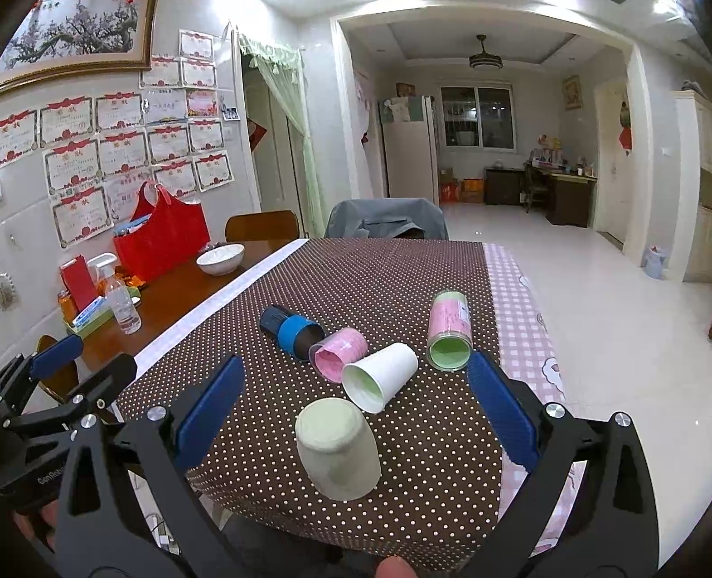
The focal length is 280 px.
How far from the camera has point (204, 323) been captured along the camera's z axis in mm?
572

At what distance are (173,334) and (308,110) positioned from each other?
94.92 inches

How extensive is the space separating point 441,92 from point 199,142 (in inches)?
173.42

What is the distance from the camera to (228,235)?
1321mm

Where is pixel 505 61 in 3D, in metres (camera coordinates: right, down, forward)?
(2.542, -3.792, 3.024)

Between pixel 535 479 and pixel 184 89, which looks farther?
pixel 184 89

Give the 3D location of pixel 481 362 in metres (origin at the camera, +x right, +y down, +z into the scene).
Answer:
(0.050, 0.030, 0.100)

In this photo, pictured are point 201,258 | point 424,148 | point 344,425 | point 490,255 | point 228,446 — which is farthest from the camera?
point 424,148

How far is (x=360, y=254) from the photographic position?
824 millimetres

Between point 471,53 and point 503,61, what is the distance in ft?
2.37

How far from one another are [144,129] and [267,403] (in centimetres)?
130.9

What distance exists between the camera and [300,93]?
2.02 meters

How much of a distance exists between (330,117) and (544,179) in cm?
325.4

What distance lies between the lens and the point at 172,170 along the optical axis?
1.07 metres

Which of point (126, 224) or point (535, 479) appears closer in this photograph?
point (535, 479)

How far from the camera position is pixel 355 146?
2.38 meters

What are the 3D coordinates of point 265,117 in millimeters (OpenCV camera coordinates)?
(-842, -1584, 2146)

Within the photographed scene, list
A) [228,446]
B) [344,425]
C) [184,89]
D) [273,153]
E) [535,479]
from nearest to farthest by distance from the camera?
1. [535,479]
2. [344,425]
3. [228,446]
4. [184,89]
5. [273,153]

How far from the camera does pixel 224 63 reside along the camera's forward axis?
1.18m

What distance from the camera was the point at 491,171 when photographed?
393.1cm

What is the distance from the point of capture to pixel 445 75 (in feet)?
11.83

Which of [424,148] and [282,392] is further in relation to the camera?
[424,148]

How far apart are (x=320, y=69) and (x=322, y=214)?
1446 mm
